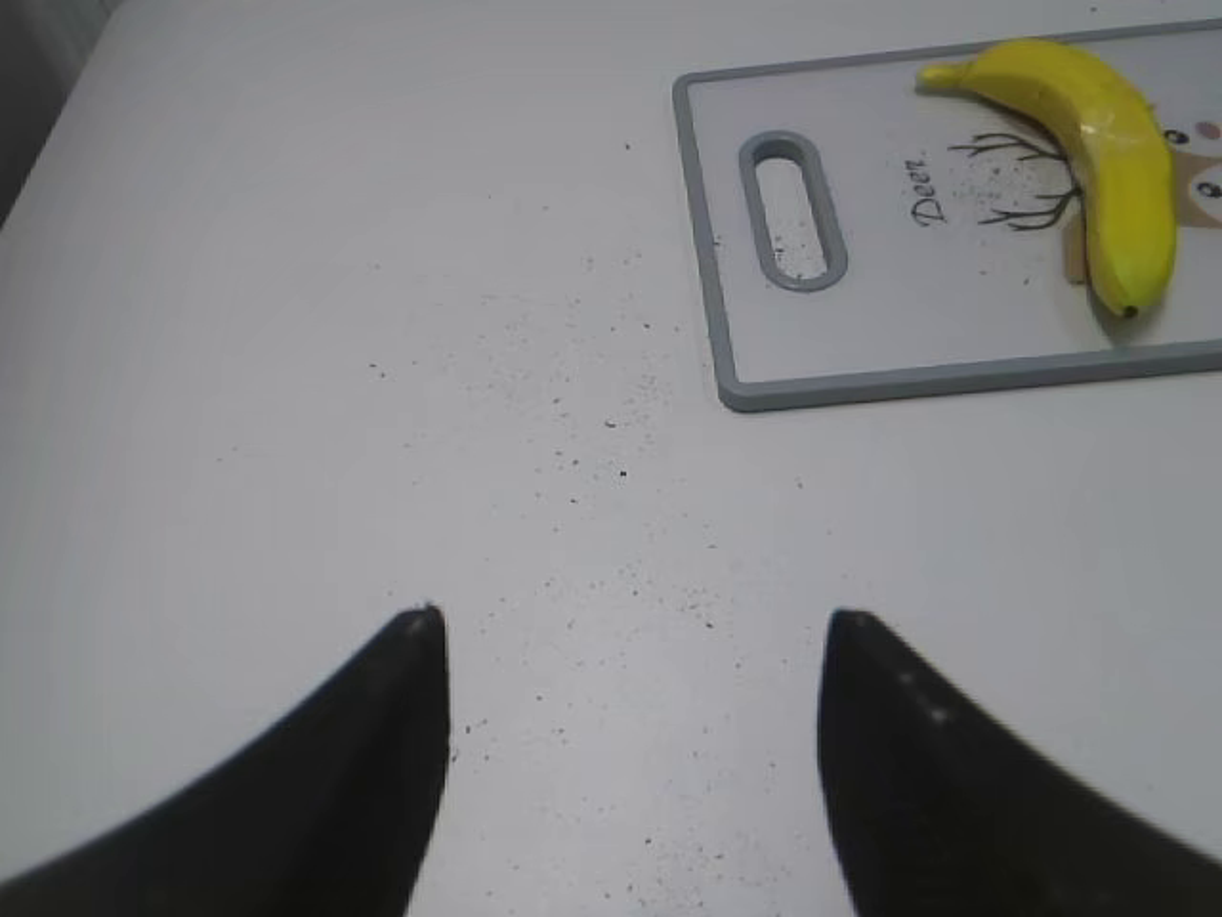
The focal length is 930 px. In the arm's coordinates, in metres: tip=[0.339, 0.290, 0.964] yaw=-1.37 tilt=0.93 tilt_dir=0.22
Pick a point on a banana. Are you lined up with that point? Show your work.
Banana: at (1054, 85)
Spot straight below the gripper: (634, 896)
Offset right in the picture ~ 0.198 m
Offset up in the picture ~ 0.344 m
Picture right, in the arm's axes = (cos(yaw), sin(yaw)) = (cos(-1.37), sin(-1.37)) = (0.199, -0.980)
Picture up, in the arm's axes = (-sin(yaw), cos(yaw)) = (0.980, 0.199)
Move = offset right * picture right + offset up * picture up = 0.198 * (0.199, -0.980) + 0.344 * (0.980, 0.199) = (0.377, -0.126) m
New position = tip + move = (0.339, 0.290) + (0.377, -0.126) = (0.716, 0.164) m
Length of the move = sqrt(0.377**2 + (-0.126)**2) = 0.397 m
Lined up (within 0.02 m)? 0.397 >= 0.02, so no
